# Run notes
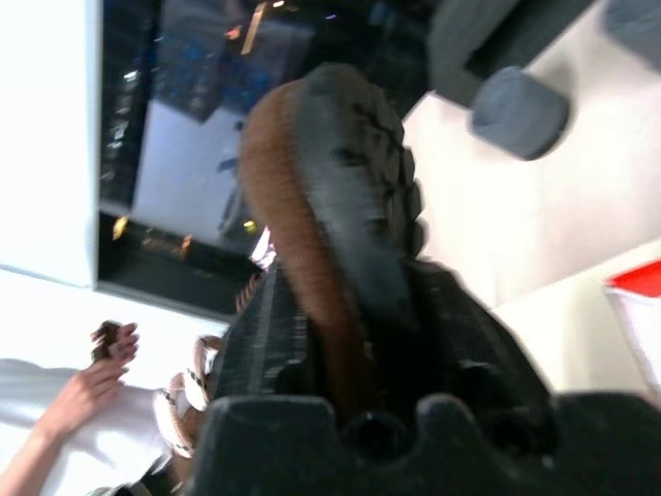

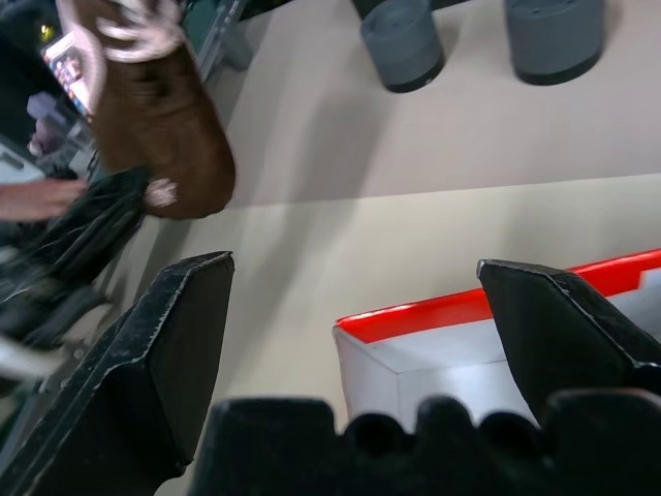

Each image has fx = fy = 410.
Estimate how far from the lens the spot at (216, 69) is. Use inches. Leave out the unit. 21.4
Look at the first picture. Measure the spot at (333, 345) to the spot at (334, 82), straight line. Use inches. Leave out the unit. 1.9
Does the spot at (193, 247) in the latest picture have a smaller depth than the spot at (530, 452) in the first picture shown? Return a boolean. false
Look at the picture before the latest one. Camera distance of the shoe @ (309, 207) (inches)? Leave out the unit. 2.8
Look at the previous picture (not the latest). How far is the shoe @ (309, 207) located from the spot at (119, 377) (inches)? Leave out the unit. 32.4
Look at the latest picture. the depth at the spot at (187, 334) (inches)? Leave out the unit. 2.7
